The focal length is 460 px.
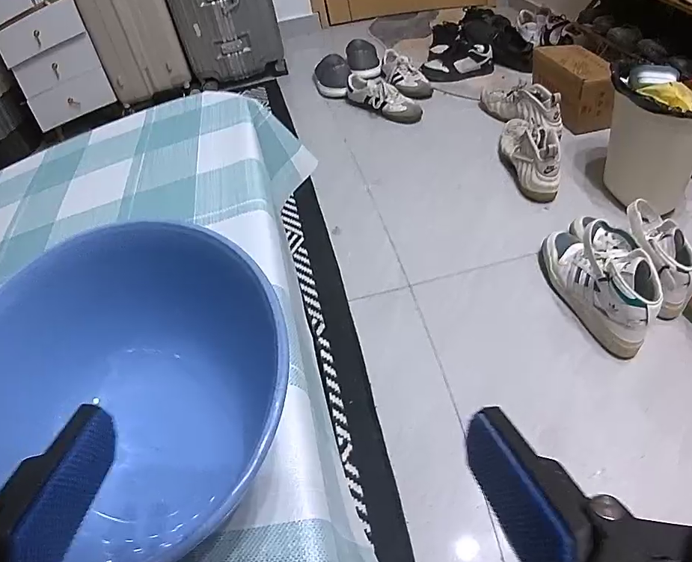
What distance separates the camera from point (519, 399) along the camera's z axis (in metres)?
0.757

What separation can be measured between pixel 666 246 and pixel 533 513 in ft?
2.919

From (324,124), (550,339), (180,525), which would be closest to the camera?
(180,525)

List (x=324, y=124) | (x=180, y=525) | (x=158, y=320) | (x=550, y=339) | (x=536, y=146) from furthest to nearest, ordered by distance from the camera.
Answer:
(x=324, y=124) → (x=536, y=146) → (x=550, y=339) → (x=158, y=320) → (x=180, y=525)

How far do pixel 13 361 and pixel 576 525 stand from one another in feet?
0.864

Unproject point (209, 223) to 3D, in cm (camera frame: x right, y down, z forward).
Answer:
(-11.4, -4.9, 37.1)

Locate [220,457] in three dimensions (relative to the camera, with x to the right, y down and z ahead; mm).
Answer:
(-61, 88, 209)

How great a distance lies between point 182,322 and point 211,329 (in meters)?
0.020

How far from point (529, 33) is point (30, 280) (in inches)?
75.84

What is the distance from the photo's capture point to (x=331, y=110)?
1.488 m

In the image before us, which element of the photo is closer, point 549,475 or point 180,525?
point 549,475

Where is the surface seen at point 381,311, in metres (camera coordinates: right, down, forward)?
(0.071, 0.061, 0.921)

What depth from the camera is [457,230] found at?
3.423ft

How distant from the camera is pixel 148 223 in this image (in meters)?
0.221

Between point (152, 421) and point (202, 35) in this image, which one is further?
point (202, 35)

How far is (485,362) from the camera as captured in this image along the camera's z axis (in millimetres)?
816

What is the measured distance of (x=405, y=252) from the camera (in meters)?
1.020

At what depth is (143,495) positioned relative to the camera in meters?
0.200

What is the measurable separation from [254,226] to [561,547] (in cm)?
32.8

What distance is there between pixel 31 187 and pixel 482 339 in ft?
2.606

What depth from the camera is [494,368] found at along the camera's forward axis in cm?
80.4

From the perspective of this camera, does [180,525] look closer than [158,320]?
Yes

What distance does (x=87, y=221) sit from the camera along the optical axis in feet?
1.317
